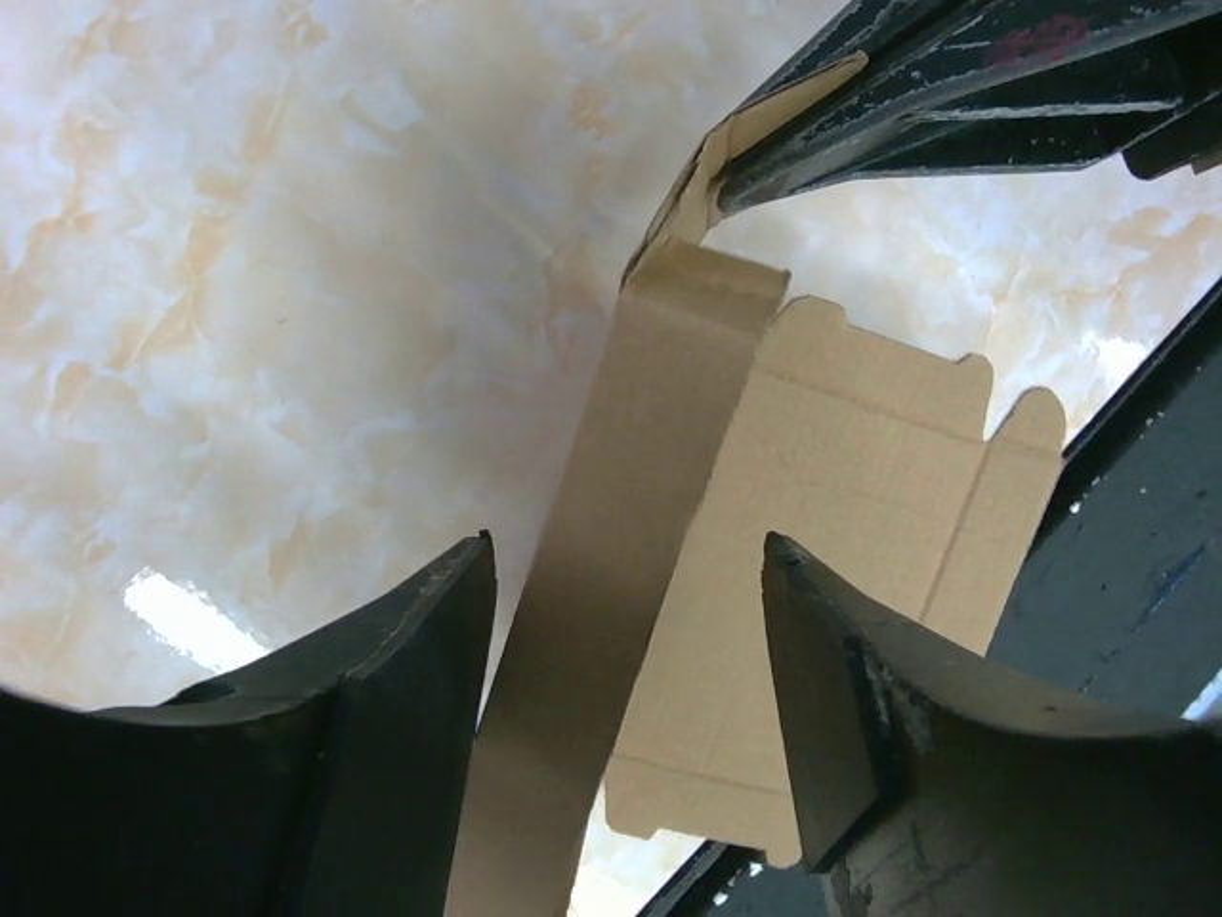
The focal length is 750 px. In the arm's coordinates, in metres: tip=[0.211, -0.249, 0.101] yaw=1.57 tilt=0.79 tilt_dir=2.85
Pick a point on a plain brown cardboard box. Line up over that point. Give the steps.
Plain brown cardboard box: at (697, 306)
Going straight down, the gripper lands at: (625, 555)
Gap right in the image ≈ 0.005 m
Gap up in the image ≈ 0.047 m
Image right, in the arm's axes = (cos(yaw), sin(yaw)) = (cos(1.57), sin(1.57)) = (0.001, 1.000)
Image up, in the arm's axes = (-sin(yaw), cos(yaw)) = (-1.000, 0.001)
Move = gap right × image right + gap up × image up = 0.005 × (0.001, 1.000) + 0.047 × (-1.000, 0.001) = (-0.047, 0.005) m
New position = tip + move = (0.211, -0.249) + (-0.047, 0.005) = (0.164, -0.244) m
Distance to move = √((-0.047)² + 0.005²) = 0.047 m
Already lined up (within 0.02 m)? 0.047 ≥ 0.02, so no
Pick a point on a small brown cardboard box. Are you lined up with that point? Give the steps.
Small brown cardboard box: at (778, 392)
Going straight down, the gripper lands at: (625, 555)
Gap right in the image ≈ 0.066 m
Gap up in the image ≈ 0.029 m
Image right, in the arm's axes = (cos(yaw), sin(yaw)) = (cos(1.57), sin(1.57)) = (0.001, 1.000)
Image up, in the arm's axes = (-sin(yaw), cos(yaw)) = (-1.000, 0.001)
Move = gap right × image right + gap up × image up = 0.066 × (0.001, 1.000) + 0.029 × (-1.000, 0.001) = (-0.029, 0.066) m
New position = tip + move = (0.211, -0.249) + (-0.029, 0.066) = (0.182, -0.183) m
Distance to move = √((-0.029)² + 0.066²) = 0.072 m
Lined up (within 0.02 m)? 0.072 ≥ 0.02, so no
